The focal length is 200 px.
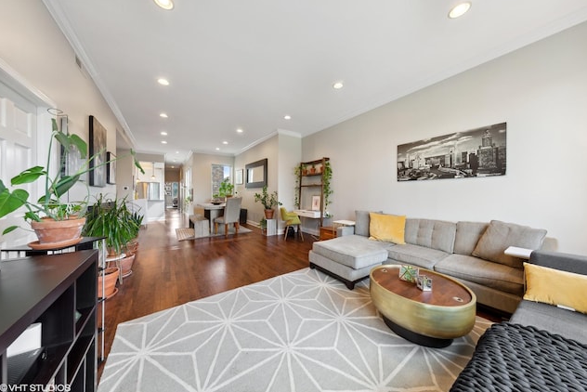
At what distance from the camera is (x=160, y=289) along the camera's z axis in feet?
7.92

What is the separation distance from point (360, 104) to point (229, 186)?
4939 millimetres

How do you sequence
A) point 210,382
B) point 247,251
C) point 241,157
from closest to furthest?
point 210,382, point 247,251, point 241,157

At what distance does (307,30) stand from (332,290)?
2.96 meters

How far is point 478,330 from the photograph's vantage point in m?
1.77

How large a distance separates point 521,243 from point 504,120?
4.76ft

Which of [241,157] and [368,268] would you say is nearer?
[368,268]

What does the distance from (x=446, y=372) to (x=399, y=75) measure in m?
3.38

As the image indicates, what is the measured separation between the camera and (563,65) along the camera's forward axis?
79.6 inches

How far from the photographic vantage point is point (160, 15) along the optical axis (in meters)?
1.89

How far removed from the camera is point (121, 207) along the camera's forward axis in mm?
2340

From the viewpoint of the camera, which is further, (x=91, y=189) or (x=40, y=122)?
(x=91, y=189)

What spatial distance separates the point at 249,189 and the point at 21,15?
18.8 feet

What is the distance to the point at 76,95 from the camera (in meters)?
2.33

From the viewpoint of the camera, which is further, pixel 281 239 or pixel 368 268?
pixel 281 239

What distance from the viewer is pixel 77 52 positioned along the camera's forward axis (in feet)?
7.49

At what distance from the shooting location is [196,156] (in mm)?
7602

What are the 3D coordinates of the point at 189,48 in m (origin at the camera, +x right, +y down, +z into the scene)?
(-1.23, -1.74, 2.32)

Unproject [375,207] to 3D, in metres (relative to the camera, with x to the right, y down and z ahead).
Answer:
(1.57, 0.22, 3.75)

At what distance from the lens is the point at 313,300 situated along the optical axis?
2213 mm

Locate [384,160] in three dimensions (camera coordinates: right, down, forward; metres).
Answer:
(1.68, -0.66, 3.60)

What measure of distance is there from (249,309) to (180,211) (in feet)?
35.1

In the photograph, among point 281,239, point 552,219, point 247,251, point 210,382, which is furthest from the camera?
point 281,239
